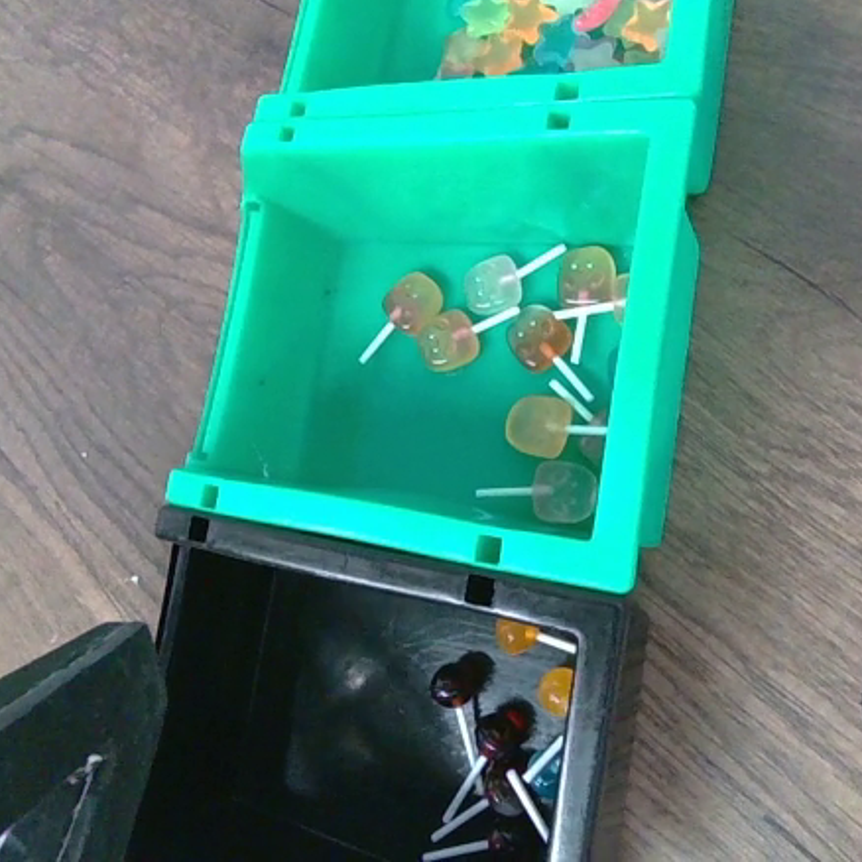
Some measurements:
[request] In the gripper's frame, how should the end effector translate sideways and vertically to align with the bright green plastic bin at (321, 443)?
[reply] left by 7.4 centimeters, then down by 7.4 centimeters
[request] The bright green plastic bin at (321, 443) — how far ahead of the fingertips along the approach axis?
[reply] 19.0 centimeters
